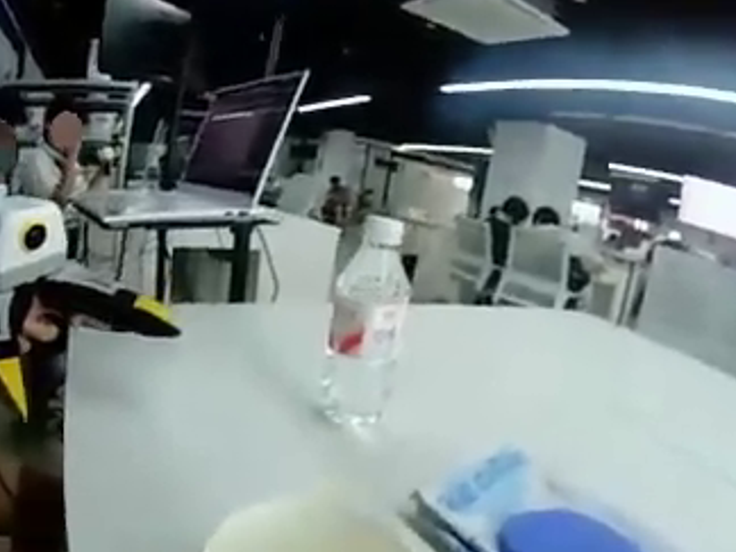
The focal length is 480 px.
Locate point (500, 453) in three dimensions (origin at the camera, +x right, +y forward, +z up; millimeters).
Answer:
(98, 326, -127)

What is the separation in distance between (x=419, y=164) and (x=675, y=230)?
10.489 feet

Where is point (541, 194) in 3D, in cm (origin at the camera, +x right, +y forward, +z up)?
(202.2, 538.3, 101.1)

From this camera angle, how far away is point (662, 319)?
1.29 m

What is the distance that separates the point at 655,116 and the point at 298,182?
13.581ft

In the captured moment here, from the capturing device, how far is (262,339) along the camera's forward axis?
585 mm

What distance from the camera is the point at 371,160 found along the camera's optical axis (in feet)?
18.46

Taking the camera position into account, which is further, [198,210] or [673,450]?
[198,210]

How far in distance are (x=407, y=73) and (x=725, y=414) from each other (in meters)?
5.64

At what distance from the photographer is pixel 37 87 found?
3910 mm

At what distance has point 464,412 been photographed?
0.47 meters

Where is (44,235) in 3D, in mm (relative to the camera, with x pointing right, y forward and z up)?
(-238, 300, 41)

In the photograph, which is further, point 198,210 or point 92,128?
point 92,128

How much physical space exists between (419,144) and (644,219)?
2967 mm

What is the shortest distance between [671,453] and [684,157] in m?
5.41

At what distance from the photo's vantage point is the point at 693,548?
26.6cm

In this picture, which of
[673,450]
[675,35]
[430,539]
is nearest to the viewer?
[430,539]

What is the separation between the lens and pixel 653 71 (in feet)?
11.64

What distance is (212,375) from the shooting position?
0.46 metres

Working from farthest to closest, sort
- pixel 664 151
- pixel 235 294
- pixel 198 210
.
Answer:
pixel 664 151
pixel 235 294
pixel 198 210

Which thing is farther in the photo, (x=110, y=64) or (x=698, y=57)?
(x=698, y=57)

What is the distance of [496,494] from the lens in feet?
0.96

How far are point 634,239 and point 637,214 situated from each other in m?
0.20
